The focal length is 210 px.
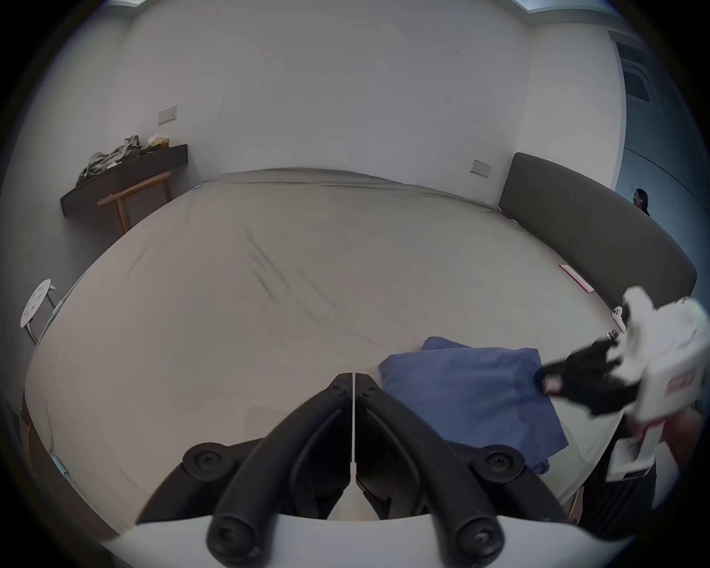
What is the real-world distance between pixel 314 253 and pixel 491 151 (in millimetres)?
1558

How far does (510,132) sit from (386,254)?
1.605 meters

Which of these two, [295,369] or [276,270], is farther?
[276,270]

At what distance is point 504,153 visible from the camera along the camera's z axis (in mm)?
1105

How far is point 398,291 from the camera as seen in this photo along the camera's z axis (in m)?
0.357

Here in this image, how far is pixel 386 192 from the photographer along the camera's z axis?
37.12 inches

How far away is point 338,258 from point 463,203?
1081 millimetres

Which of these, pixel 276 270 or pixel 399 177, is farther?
pixel 399 177

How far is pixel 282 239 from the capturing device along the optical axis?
44.3 cm

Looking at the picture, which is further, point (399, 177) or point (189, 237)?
point (399, 177)

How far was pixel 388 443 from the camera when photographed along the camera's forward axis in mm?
61

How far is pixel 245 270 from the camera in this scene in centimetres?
34.2

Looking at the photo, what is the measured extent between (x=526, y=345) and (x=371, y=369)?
0.296 metres

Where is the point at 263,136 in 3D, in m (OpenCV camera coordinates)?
(-0.545, -0.880, 0.967)

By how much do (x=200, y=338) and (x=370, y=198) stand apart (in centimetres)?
75.5

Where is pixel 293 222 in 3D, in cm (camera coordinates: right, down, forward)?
(-16.2, -16.4, 52.1)

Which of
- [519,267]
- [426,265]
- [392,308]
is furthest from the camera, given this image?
[519,267]

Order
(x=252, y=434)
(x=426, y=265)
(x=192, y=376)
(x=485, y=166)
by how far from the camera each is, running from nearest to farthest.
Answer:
(x=252, y=434)
(x=192, y=376)
(x=426, y=265)
(x=485, y=166)

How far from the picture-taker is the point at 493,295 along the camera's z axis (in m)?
0.394

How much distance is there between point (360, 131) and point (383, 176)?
12.78 inches

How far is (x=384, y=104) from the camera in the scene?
92.0 cm

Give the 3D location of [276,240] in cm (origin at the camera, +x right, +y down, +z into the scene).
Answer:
(-17.3, -9.8, 43.6)

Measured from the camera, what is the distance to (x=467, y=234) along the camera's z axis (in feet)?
2.195
